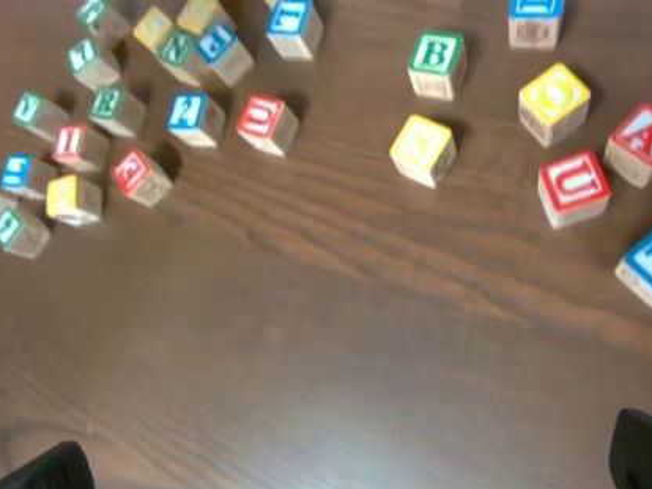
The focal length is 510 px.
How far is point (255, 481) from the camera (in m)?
0.345
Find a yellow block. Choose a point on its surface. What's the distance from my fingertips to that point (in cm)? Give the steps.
Where the fingertips would meet: at (332, 469), depth ≈ 9.5 cm
Yellow block: at (553, 93), depth ≈ 29.9 cm
Forward = object depth - fingertip depth = 29.9 - 9.5 = 20.4 cm
Right of the fingertips ≈ 13.0 cm
Down from the fingertips ≈ -14.5 cm
Total distance = sqrt(forward^2 + right^2 + down^2) = sqrt(20.4^2 + 13.0^2 + (-14.5)^2) = 28.2 cm
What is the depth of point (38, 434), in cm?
41.6
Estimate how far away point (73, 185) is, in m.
0.418
